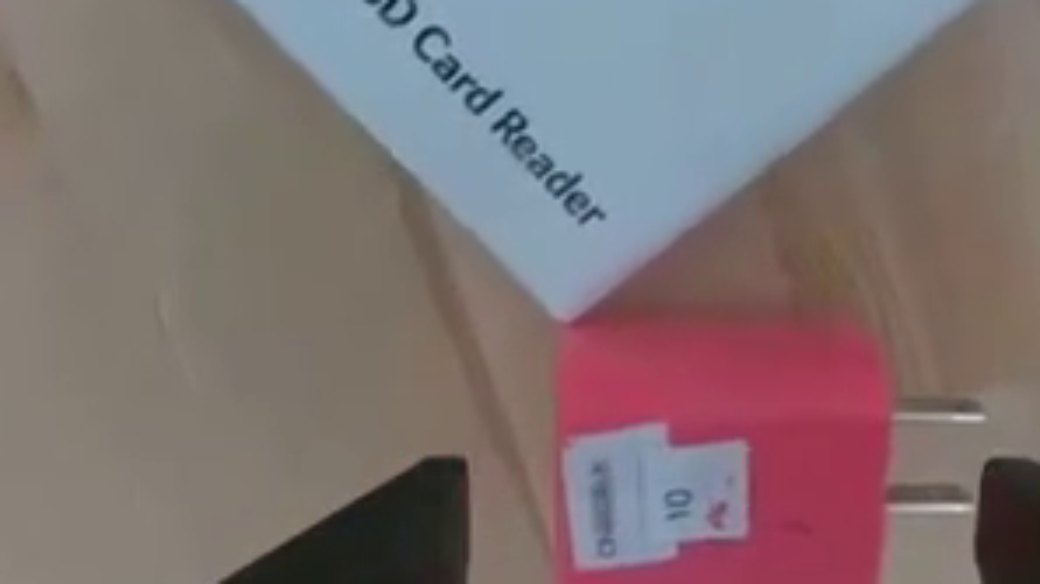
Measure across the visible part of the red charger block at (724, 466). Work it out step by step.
True size ≈ 3.7 cm
Opposite edges: (562, 466), (887, 466)
Apparent size = 887 - 562 = 325 px
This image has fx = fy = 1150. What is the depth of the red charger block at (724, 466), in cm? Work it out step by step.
Depth = focal length * true size / apparent size = 1150 * 3.7 / 325 = 13.1 cm
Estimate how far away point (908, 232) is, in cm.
15.9
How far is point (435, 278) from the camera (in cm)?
15.6
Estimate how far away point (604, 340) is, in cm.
13.8
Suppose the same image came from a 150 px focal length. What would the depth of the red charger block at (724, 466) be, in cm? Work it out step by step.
Depth = focal length * true size / apparent size = 150 * 3.7 / 325 = 1.7 cm
